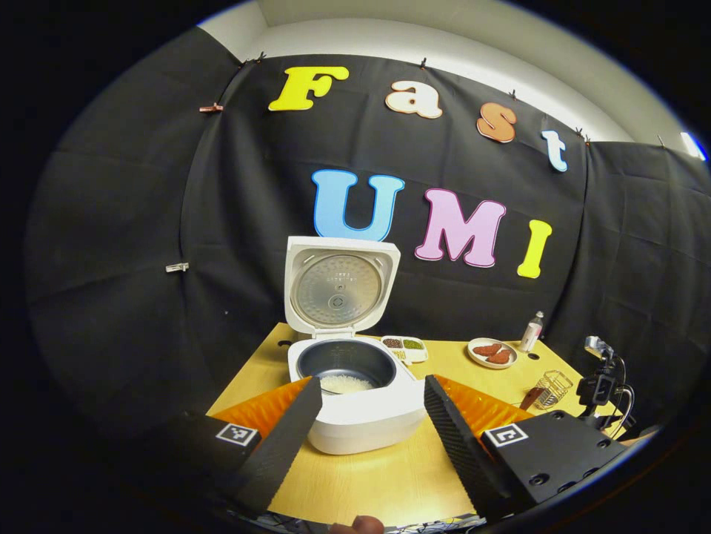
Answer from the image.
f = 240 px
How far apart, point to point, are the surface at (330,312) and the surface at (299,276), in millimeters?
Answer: 130
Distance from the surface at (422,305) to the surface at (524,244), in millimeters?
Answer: 566
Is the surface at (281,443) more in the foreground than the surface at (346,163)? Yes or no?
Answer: yes
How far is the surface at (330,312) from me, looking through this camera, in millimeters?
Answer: 523
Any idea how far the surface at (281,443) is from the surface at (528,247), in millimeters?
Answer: 1142
